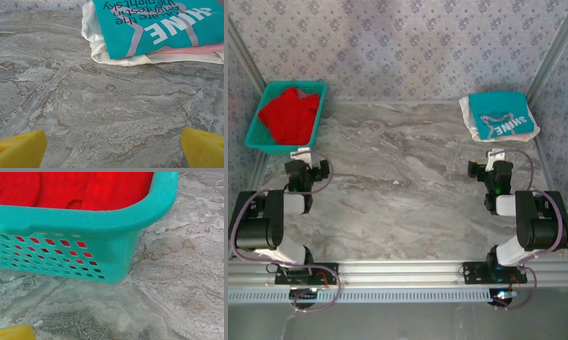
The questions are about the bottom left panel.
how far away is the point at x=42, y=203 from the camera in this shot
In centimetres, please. Approx. 24 centimetres
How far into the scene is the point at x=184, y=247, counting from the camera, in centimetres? Approx. 21 centimetres
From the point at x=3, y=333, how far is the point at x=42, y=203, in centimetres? Approx. 19 centimetres
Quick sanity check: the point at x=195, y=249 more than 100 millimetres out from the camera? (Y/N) Y
